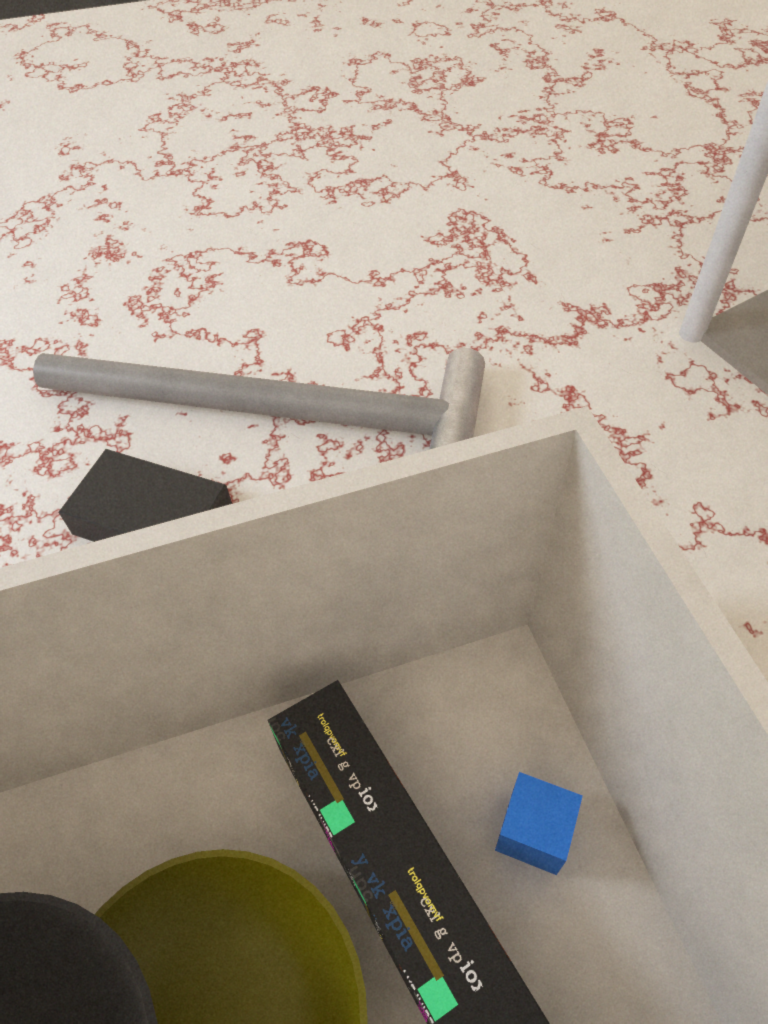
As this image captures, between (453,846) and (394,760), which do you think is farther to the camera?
(394,760)

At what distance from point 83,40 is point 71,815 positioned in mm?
857

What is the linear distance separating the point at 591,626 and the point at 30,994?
0.913ft

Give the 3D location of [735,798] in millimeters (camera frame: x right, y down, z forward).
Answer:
(121, 99, 276)

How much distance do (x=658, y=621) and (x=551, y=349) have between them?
333 millimetres

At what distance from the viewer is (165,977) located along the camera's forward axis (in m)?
0.355

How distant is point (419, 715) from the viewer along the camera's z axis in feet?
1.397

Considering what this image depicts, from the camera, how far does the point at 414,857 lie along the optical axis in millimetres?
342

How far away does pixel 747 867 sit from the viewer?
0.282 meters

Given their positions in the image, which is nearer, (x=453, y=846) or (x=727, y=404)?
(x=453, y=846)

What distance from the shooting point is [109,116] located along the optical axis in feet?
2.616

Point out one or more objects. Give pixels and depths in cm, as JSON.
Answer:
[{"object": "block", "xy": [539, 823], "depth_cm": 36.3}]

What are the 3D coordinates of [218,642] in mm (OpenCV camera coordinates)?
(-74, 59, 361)

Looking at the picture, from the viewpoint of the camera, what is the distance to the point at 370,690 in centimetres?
43.5

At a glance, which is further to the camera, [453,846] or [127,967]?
[453,846]

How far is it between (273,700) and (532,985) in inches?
7.10

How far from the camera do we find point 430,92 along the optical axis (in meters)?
0.805

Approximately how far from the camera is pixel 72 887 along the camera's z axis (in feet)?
1.253
